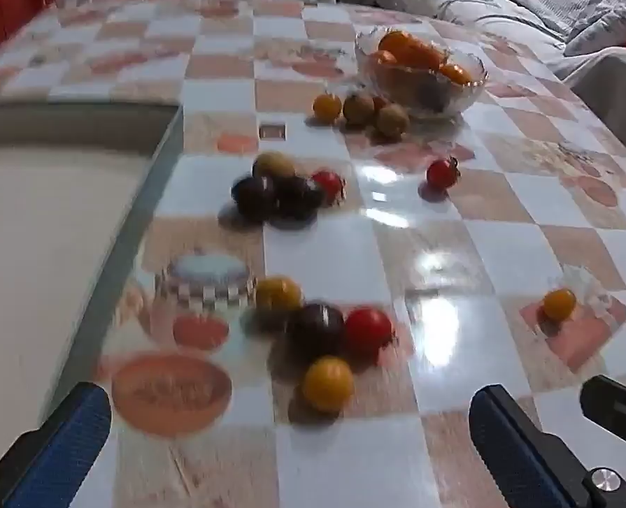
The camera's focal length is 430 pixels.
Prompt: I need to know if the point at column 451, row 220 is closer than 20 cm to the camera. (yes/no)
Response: no

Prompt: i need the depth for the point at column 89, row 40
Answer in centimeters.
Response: 49.2

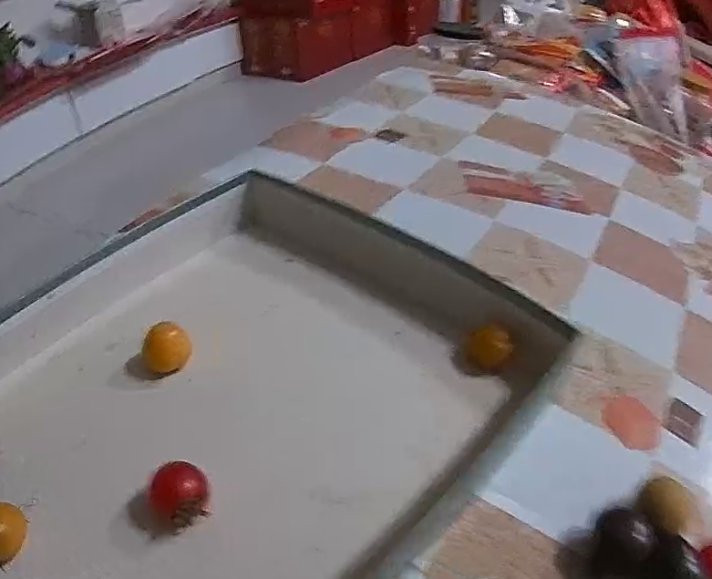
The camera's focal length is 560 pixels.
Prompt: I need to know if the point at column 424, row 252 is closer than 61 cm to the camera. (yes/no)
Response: yes

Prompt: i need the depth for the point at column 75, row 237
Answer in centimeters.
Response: 137.0

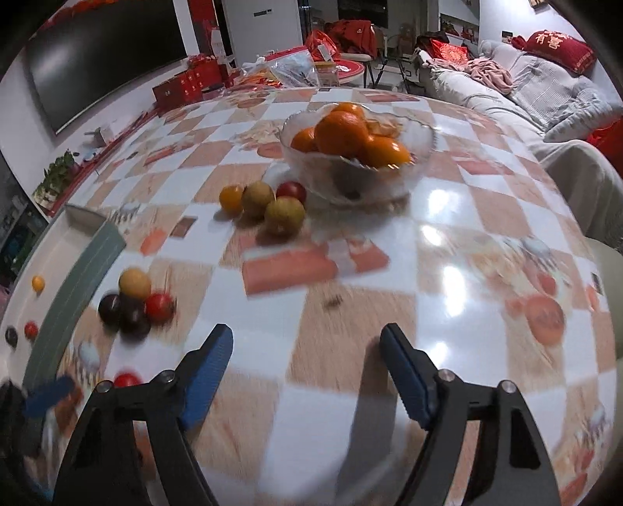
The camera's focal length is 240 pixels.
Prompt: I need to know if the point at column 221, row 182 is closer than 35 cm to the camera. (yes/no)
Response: yes

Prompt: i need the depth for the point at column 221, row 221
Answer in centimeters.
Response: 18.5

